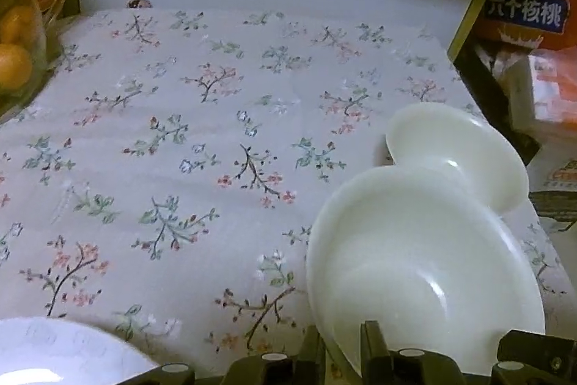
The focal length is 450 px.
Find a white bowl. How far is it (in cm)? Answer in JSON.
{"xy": [442, 138], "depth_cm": 35.7}
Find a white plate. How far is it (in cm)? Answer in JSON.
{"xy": [3, 373], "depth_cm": 16.2}
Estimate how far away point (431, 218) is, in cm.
20.9
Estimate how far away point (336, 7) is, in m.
0.48
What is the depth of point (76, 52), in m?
0.33
